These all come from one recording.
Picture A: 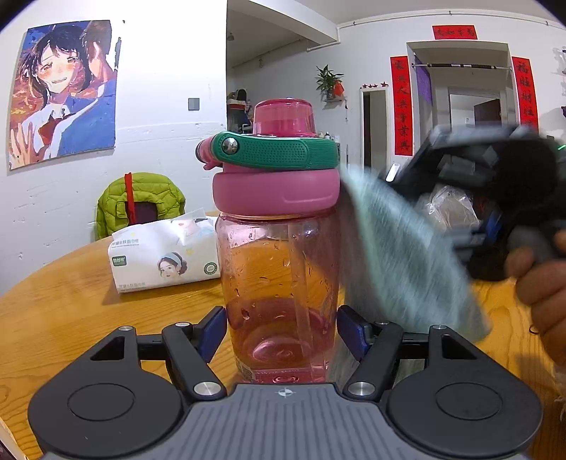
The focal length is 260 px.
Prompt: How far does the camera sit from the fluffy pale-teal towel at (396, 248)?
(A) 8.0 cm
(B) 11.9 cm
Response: (B) 11.9 cm

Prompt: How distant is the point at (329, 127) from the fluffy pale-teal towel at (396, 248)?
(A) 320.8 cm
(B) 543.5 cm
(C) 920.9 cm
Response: (A) 320.8 cm

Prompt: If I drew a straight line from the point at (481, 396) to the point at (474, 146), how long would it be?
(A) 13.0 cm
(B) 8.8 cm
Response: (A) 13.0 cm

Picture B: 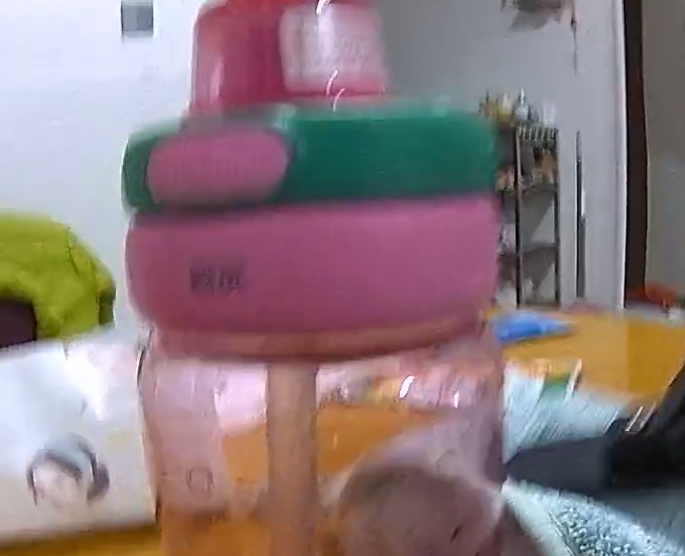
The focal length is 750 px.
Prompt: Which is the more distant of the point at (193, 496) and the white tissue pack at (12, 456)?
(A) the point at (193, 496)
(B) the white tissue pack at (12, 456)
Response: (B) the white tissue pack at (12, 456)

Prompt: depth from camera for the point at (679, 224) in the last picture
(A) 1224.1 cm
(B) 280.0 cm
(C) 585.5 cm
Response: (B) 280.0 cm

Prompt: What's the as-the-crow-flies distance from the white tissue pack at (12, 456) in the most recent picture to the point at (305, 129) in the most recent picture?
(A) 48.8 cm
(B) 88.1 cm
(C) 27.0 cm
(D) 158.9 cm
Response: (C) 27.0 cm

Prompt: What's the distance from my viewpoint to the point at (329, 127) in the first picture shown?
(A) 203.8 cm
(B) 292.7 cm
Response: (B) 292.7 cm

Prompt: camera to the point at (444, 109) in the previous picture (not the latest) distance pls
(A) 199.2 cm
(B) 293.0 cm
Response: (B) 293.0 cm

